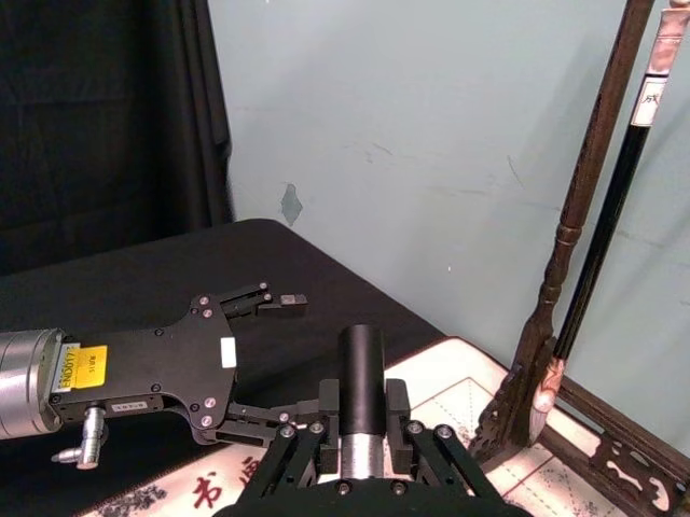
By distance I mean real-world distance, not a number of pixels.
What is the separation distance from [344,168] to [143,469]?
0.406 metres

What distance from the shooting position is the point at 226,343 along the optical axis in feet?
0.835

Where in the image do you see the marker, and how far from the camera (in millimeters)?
(362, 378), 162 millimeters

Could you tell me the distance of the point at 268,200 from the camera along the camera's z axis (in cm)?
77.9

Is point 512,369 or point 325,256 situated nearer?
point 512,369

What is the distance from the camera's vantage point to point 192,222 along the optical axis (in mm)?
887

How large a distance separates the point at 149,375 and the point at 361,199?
0.377m

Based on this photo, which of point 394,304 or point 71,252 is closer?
point 394,304

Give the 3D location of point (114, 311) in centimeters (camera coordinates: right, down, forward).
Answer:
(-28.2, 6.6, 52.4)

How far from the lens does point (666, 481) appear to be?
9.00 inches

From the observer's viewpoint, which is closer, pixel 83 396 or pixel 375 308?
pixel 83 396

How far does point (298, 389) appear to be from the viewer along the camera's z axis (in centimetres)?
40.8

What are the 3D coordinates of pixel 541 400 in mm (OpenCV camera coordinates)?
(125, 89, 264)

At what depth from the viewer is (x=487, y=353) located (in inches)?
17.58

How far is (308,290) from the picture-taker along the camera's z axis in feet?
1.842

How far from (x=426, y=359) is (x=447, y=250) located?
0.388 ft

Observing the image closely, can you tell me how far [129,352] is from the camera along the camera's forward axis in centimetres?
24.0

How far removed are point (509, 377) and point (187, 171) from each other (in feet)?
2.426
